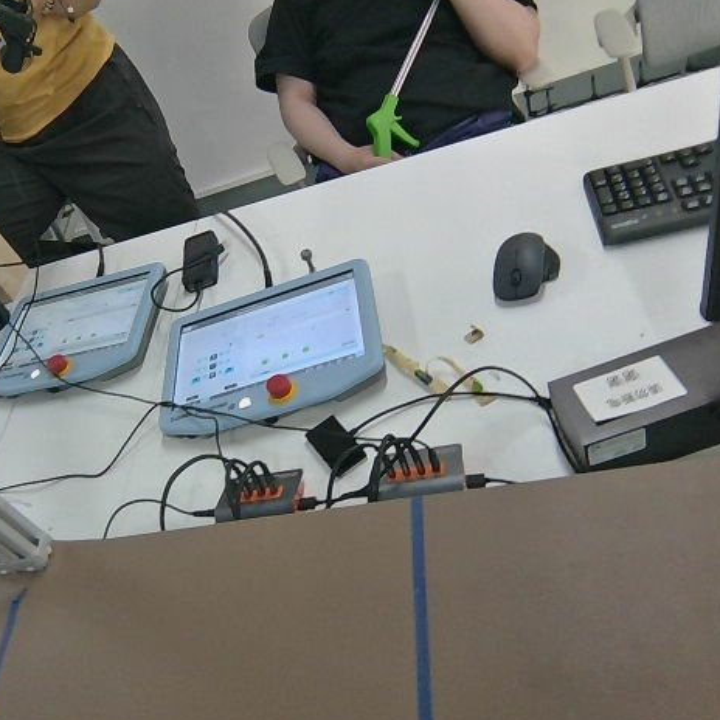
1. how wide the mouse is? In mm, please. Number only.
74
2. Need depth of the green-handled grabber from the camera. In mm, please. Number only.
1344
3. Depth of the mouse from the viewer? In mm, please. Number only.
834
